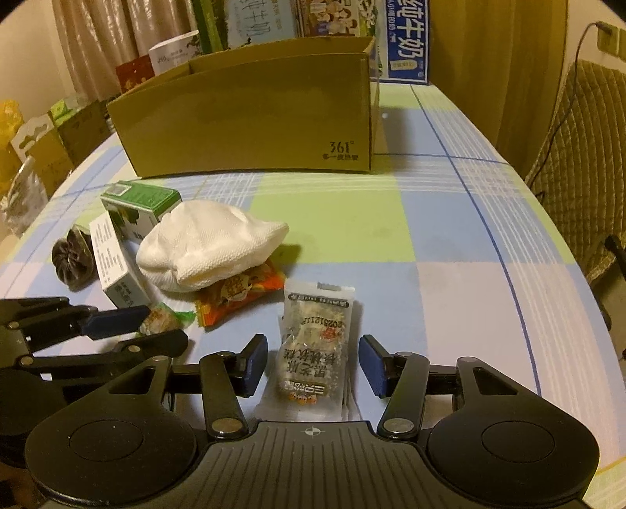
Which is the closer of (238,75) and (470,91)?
(238,75)

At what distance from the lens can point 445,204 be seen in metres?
0.26

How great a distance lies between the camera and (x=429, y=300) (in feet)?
0.62

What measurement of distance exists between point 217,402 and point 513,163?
1.05 metres

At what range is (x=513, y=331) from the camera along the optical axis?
0.531 ft

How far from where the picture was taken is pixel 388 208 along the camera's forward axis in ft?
0.85

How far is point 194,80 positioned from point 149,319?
9.54 inches

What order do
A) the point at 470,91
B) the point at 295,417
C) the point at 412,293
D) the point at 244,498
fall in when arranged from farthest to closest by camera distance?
the point at 470,91 → the point at 412,293 → the point at 295,417 → the point at 244,498

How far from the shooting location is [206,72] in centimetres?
23.4

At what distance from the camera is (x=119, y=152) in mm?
476

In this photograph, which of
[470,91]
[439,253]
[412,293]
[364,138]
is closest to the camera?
[412,293]

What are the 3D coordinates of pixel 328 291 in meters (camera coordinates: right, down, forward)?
(0.009, 0.011, 0.153)

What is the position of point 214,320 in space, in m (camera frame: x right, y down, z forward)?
(-0.067, 0.034, 0.189)

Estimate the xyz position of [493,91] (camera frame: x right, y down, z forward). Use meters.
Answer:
(0.508, -0.502, 0.588)

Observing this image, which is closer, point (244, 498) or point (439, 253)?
point (244, 498)

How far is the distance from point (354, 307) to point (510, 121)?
86.9 centimetres

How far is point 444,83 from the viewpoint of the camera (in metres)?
0.60

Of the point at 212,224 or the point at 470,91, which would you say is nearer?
the point at 212,224

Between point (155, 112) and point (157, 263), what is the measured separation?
0.729 feet

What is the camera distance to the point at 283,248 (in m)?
0.24

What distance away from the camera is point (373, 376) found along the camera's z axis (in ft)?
0.35

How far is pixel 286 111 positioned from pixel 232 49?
0.883 ft

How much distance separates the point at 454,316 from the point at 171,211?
22.9 centimetres
